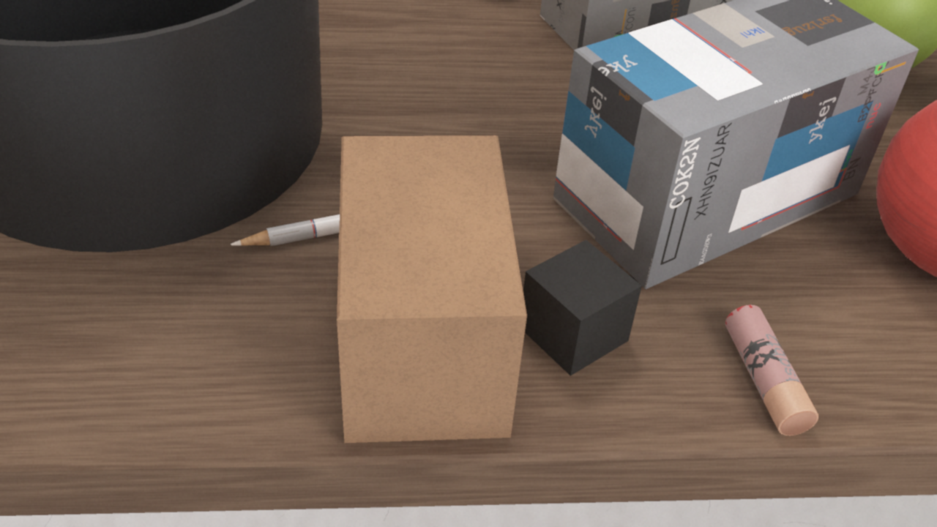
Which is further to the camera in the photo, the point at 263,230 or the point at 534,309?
the point at 263,230

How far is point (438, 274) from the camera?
303 mm

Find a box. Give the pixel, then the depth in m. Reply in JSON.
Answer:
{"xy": [427, 290], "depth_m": 0.298}

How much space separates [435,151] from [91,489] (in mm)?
162

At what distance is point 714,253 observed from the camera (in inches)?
15.88

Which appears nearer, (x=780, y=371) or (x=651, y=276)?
(x=780, y=371)

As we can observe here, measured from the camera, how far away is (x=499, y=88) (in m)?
0.488

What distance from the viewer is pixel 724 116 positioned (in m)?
0.349

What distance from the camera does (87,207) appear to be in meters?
0.375

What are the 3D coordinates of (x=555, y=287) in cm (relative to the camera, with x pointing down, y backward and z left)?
(0.8, -34.9, -3.1)

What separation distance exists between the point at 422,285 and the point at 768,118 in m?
0.150

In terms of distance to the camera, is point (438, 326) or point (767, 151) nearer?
point (438, 326)

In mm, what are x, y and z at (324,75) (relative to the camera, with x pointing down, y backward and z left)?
(-93, -489, 71)

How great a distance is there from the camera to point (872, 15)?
0.468 metres

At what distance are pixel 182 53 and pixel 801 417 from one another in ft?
0.807

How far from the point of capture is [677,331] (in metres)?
0.377

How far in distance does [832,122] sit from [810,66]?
2.7 cm

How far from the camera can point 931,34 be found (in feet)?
1.552
